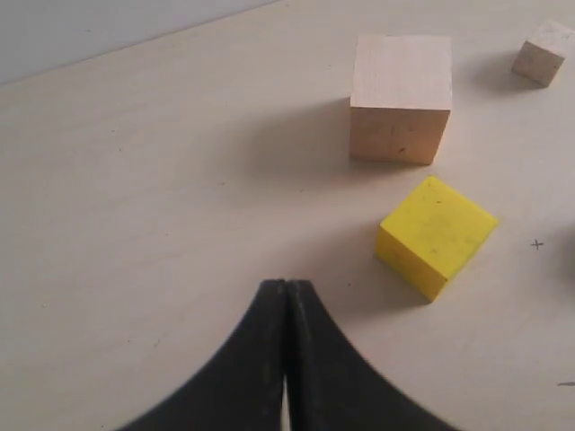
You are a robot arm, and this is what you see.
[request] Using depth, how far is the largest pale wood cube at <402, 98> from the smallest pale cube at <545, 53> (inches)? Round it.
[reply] 7
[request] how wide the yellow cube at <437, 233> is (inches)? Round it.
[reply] 2
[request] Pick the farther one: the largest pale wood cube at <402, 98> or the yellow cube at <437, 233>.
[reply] largest pale wood cube
